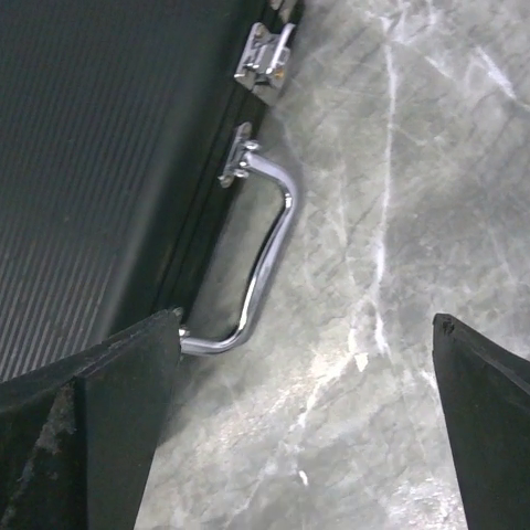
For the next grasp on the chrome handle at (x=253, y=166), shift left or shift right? Aligning the TCP with the chrome handle at (x=253, y=166) requires a shift to the left.
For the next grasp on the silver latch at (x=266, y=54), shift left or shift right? Aligning the TCP with the silver latch at (x=266, y=54) requires a shift to the left.
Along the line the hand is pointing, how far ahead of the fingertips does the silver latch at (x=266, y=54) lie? Measured along the approach axis, the fingertips are short of the silver latch at (x=266, y=54) by 14.2 cm.
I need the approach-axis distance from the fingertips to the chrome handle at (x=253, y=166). Along the gripper's pointing direction, the chrome handle at (x=253, y=166) lies ahead of the fingertips by 11.4 cm.
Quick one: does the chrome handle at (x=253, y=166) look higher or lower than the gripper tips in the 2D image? In the 2D image, the chrome handle at (x=253, y=166) appears higher than the gripper tips.
